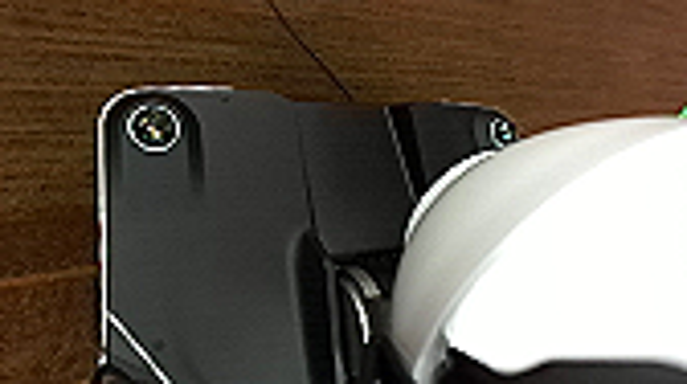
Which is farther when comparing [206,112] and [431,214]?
[206,112]

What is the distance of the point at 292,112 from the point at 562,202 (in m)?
0.413

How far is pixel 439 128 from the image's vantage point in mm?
604

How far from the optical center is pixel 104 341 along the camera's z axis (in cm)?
35.8

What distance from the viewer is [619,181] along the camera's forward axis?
0.128 m

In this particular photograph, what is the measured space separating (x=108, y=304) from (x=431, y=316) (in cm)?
37.7

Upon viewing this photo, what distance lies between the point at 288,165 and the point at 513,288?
36.1cm

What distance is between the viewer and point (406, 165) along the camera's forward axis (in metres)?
0.588

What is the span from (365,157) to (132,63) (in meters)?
0.459

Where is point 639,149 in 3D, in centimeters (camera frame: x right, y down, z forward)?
(9.4, -1.4, 11.8)

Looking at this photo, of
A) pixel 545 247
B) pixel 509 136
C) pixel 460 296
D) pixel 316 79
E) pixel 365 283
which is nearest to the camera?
pixel 460 296

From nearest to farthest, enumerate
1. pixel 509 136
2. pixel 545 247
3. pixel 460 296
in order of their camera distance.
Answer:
pixel 460 296 < pixel 545 247 < pixel 509 136

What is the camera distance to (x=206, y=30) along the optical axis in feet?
2.412

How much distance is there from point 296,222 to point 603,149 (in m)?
0.366

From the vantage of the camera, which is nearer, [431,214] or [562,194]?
[562,194]

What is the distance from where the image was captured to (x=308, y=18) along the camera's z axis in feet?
2.650

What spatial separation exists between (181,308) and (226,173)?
0.517ft

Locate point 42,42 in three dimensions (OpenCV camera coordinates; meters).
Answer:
(-0.491, -0.245, 0.606)

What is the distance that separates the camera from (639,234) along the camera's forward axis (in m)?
0.139

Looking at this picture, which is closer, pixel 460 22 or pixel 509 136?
pixel 509 136

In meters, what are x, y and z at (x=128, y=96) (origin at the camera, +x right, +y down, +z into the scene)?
(-0.237, -0.107, 0.410)

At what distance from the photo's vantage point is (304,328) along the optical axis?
1.404ft

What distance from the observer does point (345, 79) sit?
836mm
